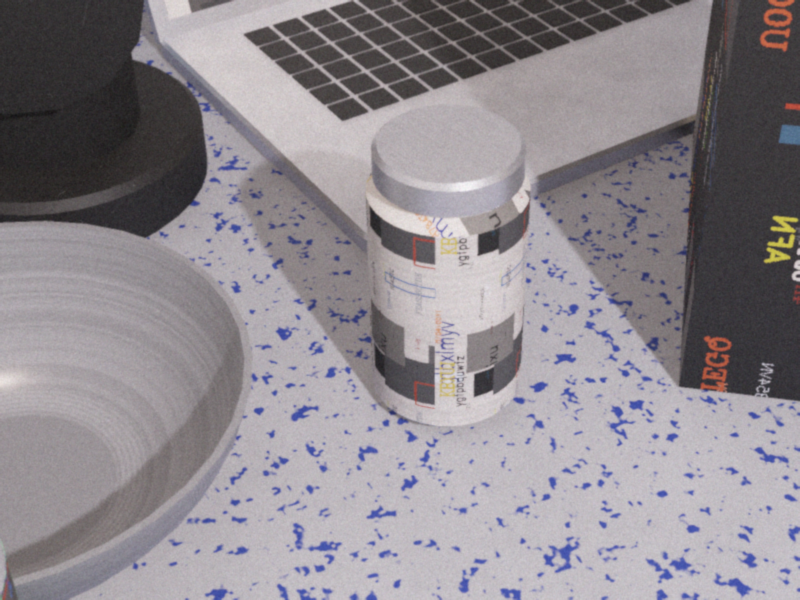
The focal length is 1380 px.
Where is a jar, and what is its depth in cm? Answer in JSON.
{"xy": [447, 262], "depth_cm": 49.6}
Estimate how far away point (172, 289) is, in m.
0.553
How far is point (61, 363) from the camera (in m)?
0.570
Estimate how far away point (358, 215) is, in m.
0.649
